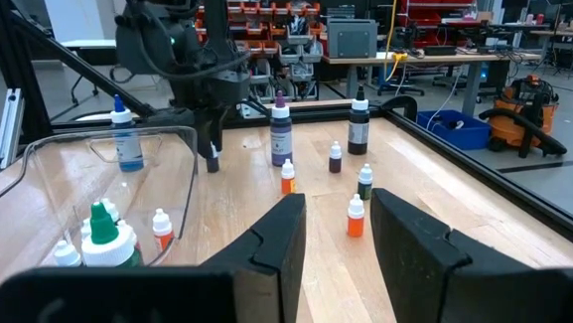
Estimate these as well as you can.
If the two were slid sideways, each keeping its distance from the camera, until they overlapped in the picture, which of the green bottle at column 108, row 249 or the tiny orange food coloring bottle at column 356, row 210 would be partly hidden?
(A) the tiny orange food coloring bottle
(B) the green bottle
Answer: A
If you flipped this picture across its horizontal axis, on which side of the green bottle at column 108, row 249 would the tiny orange food coloring bottle at column 356, row 210 be: left or right?
(A) left
(B) right
Answer: B
For a time-of-flight sensor at the lens, would the green bottle at column 108, row 249 or the tiny orange food coloring bottle at column 356, row 210 return its echo later? Choose the green bottle at column 108, row 249 or the tiny orange food coloring bottle at column 356, row 210.
(A) the green bottle
(B) the tiny orange food coloring bottle
Answer: B
Would a right-to-left scan of this photo reach the green bottle at column 108, row 249 before the tiny orange food coloring bottle at column 356, row 210?
(A) no
(B) yes
Answer: A
